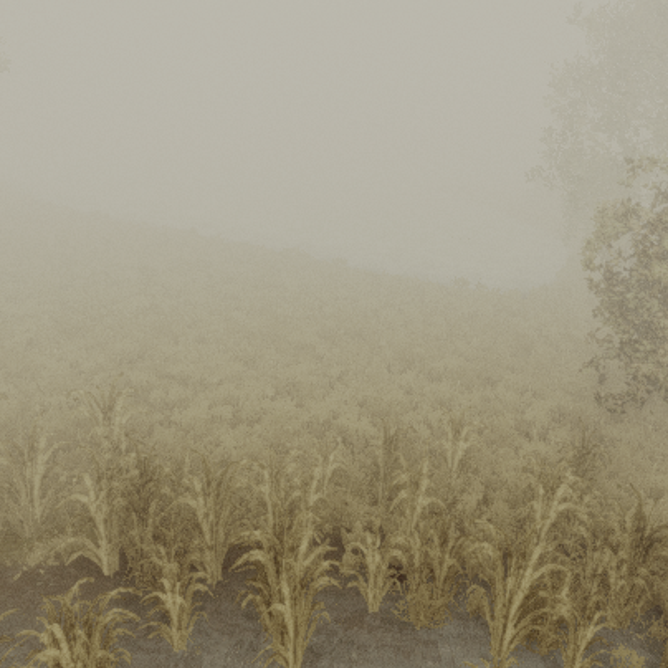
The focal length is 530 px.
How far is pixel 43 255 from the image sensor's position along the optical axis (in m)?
21.5

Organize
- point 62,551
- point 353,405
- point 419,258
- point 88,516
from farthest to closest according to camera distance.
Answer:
point 419,258 > point 353,405 > point 62,551 > point 88,516

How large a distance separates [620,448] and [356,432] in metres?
4.96

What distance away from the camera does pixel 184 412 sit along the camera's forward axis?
10368mm

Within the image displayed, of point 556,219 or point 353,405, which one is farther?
point 556,219

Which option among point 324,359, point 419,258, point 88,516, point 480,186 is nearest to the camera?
point 88,516

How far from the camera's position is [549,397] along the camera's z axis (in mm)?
11611

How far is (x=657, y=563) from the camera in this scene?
23.8ft

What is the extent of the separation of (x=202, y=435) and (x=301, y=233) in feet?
73.2

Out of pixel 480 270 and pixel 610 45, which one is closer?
pixel 610 45

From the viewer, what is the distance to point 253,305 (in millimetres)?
16540

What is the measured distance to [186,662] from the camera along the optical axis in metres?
6.83

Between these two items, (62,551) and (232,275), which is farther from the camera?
(232,275)

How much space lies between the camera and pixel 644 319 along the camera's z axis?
32.7ft

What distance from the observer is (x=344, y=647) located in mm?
6934

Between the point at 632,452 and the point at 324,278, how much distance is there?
13123 millimetres

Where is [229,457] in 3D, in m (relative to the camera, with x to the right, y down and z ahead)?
(-1.74, 2.06, 9.90)

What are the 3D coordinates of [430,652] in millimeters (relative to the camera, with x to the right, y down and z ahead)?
(1220, 3780, 6844)

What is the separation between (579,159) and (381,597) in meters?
19.5

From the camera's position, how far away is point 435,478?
8.81 m

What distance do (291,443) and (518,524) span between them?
13.4 ft
